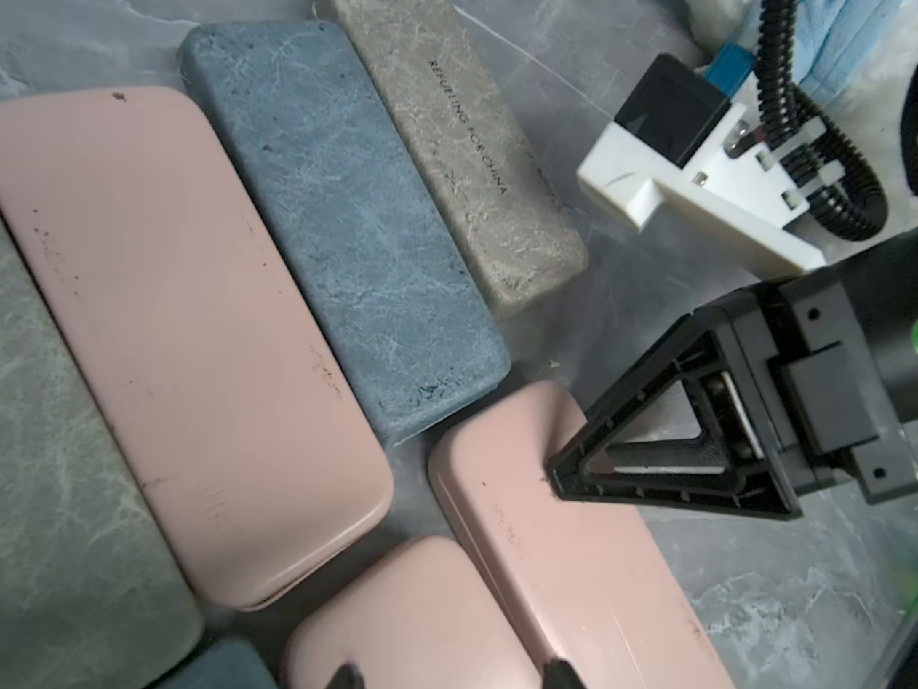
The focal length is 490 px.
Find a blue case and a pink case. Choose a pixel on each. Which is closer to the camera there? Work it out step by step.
Blue case: pixel (278, 83), depth ≈ 18.7 cm
Pink case: pixel (206, 361), depth ≈ 15.1 cm
Compare the depths: 15.1 < 18.7
Closer to the camera: pink case
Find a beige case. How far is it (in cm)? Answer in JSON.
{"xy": [453, 686], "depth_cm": 15.5}
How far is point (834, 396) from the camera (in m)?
0.139
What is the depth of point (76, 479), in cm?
12.8
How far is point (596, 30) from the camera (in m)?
0.355
